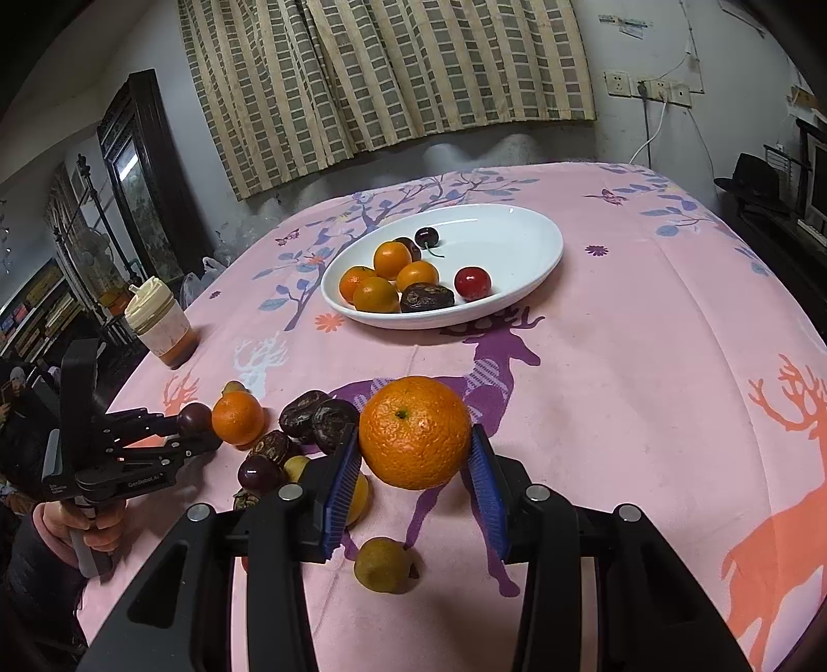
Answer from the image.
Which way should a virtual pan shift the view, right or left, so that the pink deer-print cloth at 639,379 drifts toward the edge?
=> left
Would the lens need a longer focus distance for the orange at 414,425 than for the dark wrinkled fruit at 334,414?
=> no
